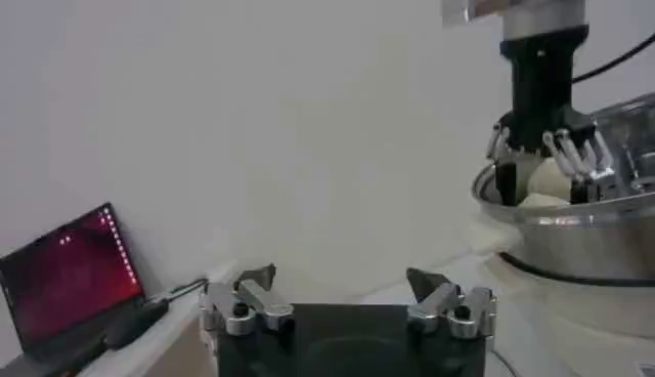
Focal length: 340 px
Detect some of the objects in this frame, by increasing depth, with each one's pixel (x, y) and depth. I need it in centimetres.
1. metal mixing bowl: [611, 242]; 25.2 cm
2. black laptop: [62, 290]; 80.1 cm

